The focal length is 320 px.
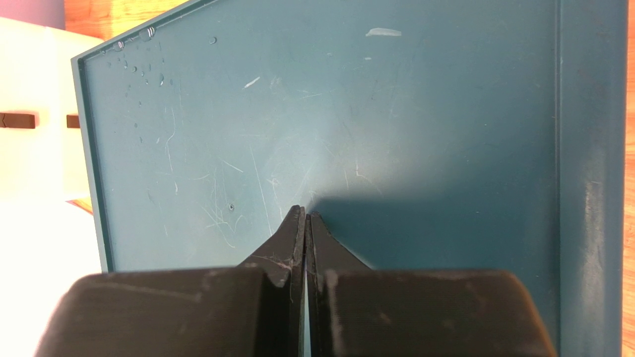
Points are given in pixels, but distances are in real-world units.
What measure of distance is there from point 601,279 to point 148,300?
13.5cm

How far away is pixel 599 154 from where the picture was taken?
0.332ft

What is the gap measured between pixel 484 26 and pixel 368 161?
0.220 feet

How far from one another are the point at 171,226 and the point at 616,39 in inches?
9.61

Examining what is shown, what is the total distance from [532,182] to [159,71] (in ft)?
0.737

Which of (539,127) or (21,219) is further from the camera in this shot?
(21,219)

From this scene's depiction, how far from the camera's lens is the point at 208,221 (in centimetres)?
20.4

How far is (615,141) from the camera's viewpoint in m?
0.098

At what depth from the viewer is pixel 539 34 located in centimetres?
10.6

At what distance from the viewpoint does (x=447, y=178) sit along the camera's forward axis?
0.126 metres

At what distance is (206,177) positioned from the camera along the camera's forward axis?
0.661 ft

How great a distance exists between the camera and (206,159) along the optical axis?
0.656ft

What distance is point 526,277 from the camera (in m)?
0.115

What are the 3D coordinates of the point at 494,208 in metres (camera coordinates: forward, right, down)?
(0.118, 0.068, 0.011)

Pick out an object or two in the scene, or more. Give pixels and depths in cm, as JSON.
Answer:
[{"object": "teal box", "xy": [447, 111], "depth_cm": 12.4}]

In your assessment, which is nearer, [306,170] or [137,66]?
[306,170]

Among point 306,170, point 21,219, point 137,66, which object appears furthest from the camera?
point 21,219

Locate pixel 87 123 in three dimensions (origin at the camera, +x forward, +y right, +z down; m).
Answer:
(0.275, -0.196, -0.047)
